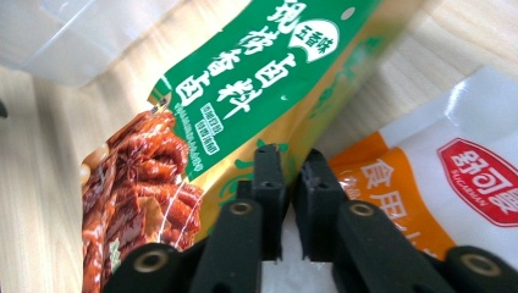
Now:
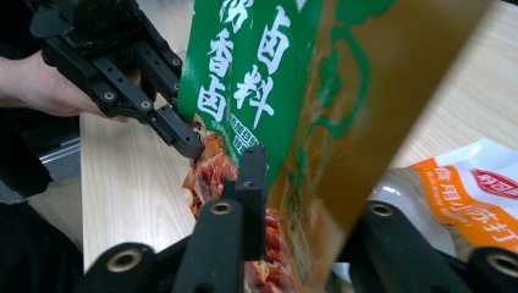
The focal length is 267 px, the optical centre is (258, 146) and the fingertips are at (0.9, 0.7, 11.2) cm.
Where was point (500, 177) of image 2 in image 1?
[494, 158]
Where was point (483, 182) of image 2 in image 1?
[459, 170]
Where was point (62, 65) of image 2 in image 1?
out of view
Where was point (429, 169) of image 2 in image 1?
[353, 170]
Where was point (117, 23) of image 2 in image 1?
out of view
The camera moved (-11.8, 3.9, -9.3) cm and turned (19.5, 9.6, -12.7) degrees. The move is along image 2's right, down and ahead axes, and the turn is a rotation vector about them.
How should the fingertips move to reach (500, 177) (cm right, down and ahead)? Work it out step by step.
In image 1: (494, 158)
Lens distortion: small
Corrected for the turn = (494, 158) rotated by (-19.5, -9.6, 12.7) degrees = (426, 294)
Disparity in y = 294 - 177 = 117 px
Pixels from centre = 294 - 146 = 148 px
Depth = (focal length * move down - pixels from centre * move ahead) / disparity = (267 * 3.9 - 148 * (-9.3)) / 117 = (1041.3 - (-1376.4)) / 117 = 2417.7 / 117 = 20.7 cm
Right of the camera ~ 19.0 cm
Down from the camera ~ 2.4 cm
Offset = (right, down, depth) - fingertips = (19.0, 2.4, 20.7) - (0.9, 0.7, 11.2) = (18.1, 1.7, 9.5) cm
Between the fingers? no
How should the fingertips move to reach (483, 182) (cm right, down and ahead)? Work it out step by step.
In image 1: (459, 170)
Lens distortion: small
Corrected for the turn = (459, 170) rotated by (-19.5, -9.6, 12.7) degrees = (395, 301)
Disparity in y = 301 - 182 = 119 px
Pixels from centre = 301 - 146 = 155 px
Depth = (focal length * move down - pixels from centre * move ahead) / disparity = (267 * 3.9 - 155 * (-9.3)) / 119 = (1041.3 - (-1441.5)) / 119 = 2482.8 / 119 = 20.9 cm
Right of the camera ~ 17.8 cm
Down from the camera ~ 2.8 cm
Offset = (right, down, depth) - fingertips = (17.8, 2.8, 20.9) - (0.9, 0.7, 11.2) = (16.9, 2.1, 9.7) cm
Between the fingers? no
